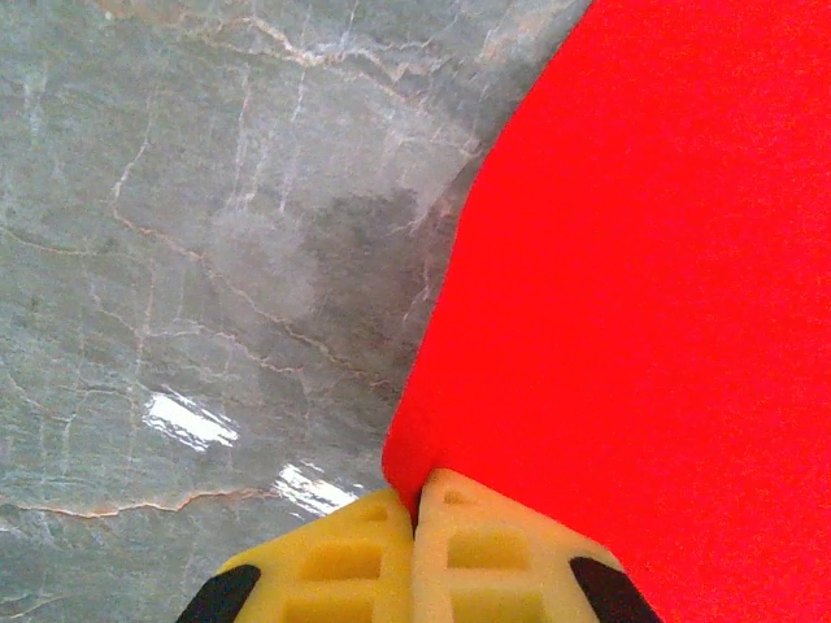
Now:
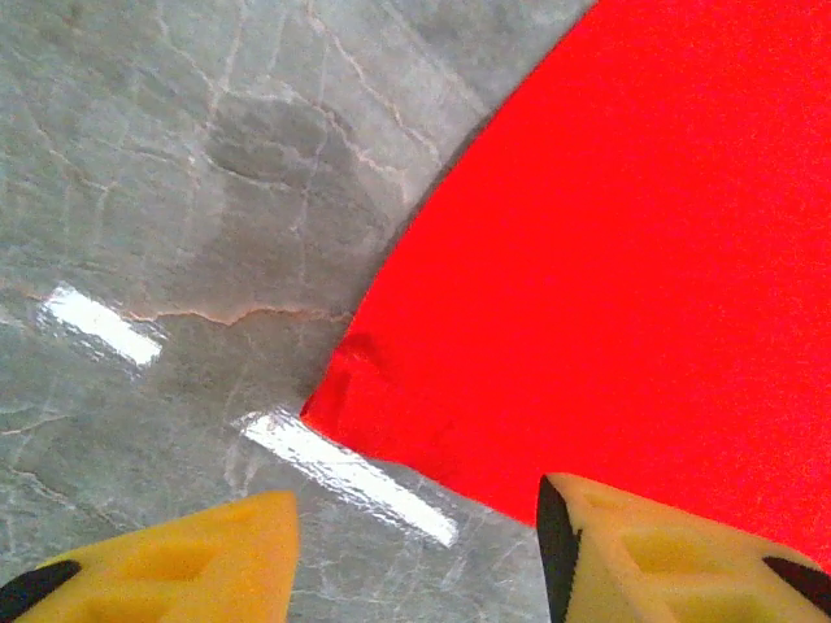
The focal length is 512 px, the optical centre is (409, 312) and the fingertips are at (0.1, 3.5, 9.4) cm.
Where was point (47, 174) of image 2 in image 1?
[26, 417]
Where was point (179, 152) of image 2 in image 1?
[119, 385]
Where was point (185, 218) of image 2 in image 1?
[131, 433]
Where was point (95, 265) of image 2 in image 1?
[67, 478]
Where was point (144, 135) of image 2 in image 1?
[92, 377]
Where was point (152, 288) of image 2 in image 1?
[112, 489]
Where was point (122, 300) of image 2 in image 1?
[90, 501]
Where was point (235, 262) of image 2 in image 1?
[173, 461]
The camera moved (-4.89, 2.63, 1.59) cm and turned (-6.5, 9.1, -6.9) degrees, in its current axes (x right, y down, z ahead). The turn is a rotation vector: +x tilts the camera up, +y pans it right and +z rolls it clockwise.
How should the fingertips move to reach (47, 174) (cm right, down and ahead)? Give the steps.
In image 1: (26, 417)
Lens distortion: small
Without the rotation = (26, 417) rotated by (6.5, -9.1, 6.9) degrees = (-121, 311)
Disparity in x = -121 - 47 = -168 px
Pixels from centre = -121 - 409 = -530 px
Depth = (focal length * move right - pixels from centre * move ahead) / disparity = (512 * (-4.89) - (-530) * 1.59) / (-168) = (-2503.68 - (-842.7)) / (-168) = -1660.98 / (-168) = 9.9 cm
Right of the camera = (x - centre x) * depth / focal length = (47 - 409) * 9.9 / 512 = -7.0 cm
Down from the camera = (y - centre y) * depth / focal length = (174 - 312) * 9.9 / 512 = -2.7 cm
Offset = (right, down, depth) - fingertips = (-7.0, -2.7, 9.9) - (0.1, 3.5, 9.4) = (-7.1, -6.2, 0.5) cm
Between the fingers? no
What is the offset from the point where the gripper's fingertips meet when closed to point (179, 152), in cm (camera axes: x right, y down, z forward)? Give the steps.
In image 1: (119, 385)
Lens distortion: small
Without the rotation = (119, 385) rotated by (6.5, -9.1, 6.9) degrees = (-2, 287)
Disparity in x = -2 - 179 = -181 px
Pixels from centre = -2 - 409 = -411 px
Depth = (focal length * move right - pixels from centre * move ahead) / disparity = (512 * (-4.89) - (-411) * 1.59) / (-181) = (-2503.68 - (-653.49)) / (-181) = -1850.19 / (-181) = 10.2 cm
Right of the camera = (x - centre x) * depth / focal length = (179 - 409) * 10.2 / 512 = -4.6 cm
Down from the camera = (y - centre y) * depth / focal length = (152 - 312) * 10.2 / 512 = -3.2 cm
Offset = (right, down, depth) - fingertips = (-4.6, -3.2, 10.2) - (0.1, 3.5, 9.4) = (-4.7, -6.7, 0.8) cm
Between the fingers? no
